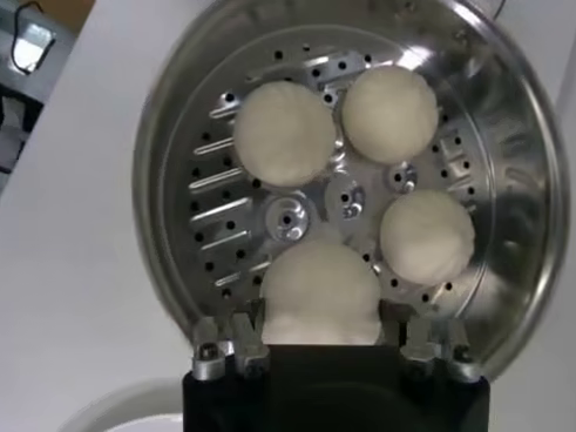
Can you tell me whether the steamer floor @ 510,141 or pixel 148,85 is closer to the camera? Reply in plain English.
The steamer floor @ 510,141 is closest.
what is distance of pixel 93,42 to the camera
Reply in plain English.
Roughly 433 mm from the viewpoint.
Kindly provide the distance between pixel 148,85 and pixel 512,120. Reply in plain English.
~369 mm
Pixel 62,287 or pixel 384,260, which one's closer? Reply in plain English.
The nearer one is pixel 384,260.
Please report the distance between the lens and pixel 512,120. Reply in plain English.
Estimated at 304 mm.
